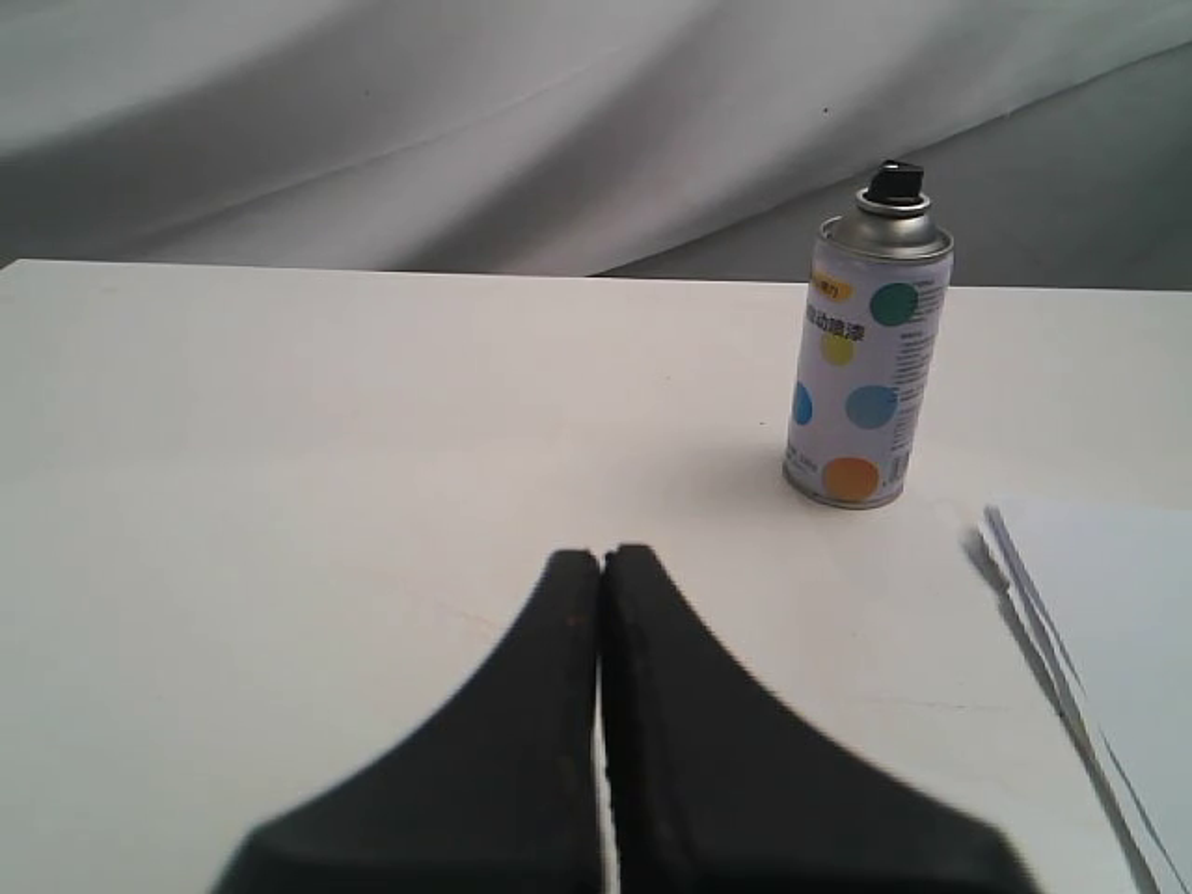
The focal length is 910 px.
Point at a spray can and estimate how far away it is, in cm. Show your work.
Location: (883, 256)
Endpoints: (841, 504), (898, 163)
Span in the image = sqrt((898 - 841)^2 + (504 - 163)^2) = 346 px
Real span: about 16.2 cm
Depth = focal length * real span / span in the image = 910 * 16.2 / 346 = 42.6 cm
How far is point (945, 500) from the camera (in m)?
0.457
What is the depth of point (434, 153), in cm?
90.9
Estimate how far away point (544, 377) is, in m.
0.568
